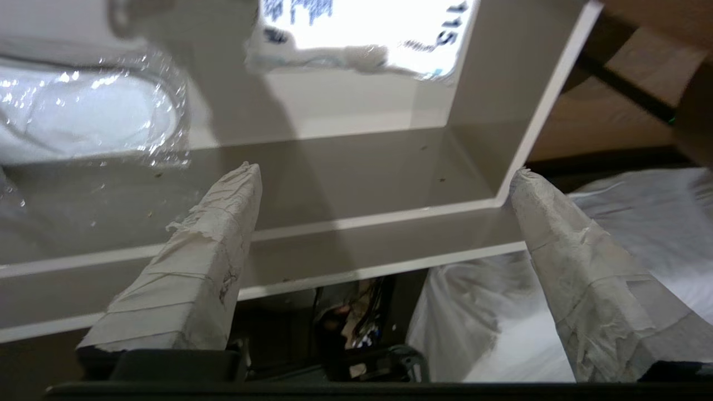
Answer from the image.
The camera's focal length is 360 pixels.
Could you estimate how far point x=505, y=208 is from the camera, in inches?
~16.7 in
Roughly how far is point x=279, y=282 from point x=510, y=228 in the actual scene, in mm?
~257 mm
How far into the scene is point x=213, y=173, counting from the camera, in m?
~0.420 m
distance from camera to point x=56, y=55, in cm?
~32.3 cm
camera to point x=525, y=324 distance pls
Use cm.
~74.6 cm
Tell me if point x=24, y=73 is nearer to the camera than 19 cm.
No
